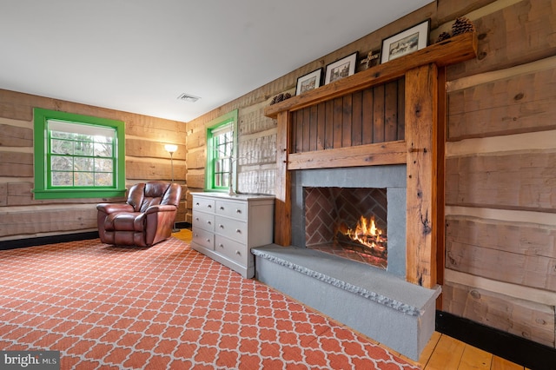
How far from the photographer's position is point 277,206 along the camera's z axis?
2910 millimetres

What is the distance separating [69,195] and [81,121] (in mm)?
1339

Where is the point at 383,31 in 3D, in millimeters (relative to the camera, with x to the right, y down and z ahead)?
(936, -1360, 2170)

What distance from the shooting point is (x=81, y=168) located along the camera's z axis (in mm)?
4457

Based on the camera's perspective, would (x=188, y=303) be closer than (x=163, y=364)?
No

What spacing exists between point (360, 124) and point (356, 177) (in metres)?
0.47

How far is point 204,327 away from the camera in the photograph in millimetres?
1801

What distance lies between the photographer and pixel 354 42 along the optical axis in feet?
7.85

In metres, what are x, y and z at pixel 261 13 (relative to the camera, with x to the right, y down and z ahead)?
(-0.13, -1.43, 2.04)

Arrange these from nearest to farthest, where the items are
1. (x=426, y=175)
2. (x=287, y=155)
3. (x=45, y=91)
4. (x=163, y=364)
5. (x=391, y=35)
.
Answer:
(x=163, y=364) < (x=426, y=175) < (x=391, y=35) < (x=287, y=155) < (x=45, y=91)

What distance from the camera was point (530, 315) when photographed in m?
1.46

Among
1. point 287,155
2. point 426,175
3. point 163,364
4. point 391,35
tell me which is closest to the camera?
point 163,364

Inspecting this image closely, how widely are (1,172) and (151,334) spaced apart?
411cm

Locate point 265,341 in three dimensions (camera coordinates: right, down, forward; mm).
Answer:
(-85, 1055, 1646)

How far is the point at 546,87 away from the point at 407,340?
1.72 m

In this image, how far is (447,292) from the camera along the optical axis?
1.77m

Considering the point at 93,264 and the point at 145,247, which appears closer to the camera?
the point at 93,264

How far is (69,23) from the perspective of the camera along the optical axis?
86.5 inches

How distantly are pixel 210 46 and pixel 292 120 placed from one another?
45.0 inches

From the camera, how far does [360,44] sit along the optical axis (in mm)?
2344

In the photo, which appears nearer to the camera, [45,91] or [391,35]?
[391,35]

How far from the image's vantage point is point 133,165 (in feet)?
16.2

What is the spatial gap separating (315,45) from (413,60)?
108 cm
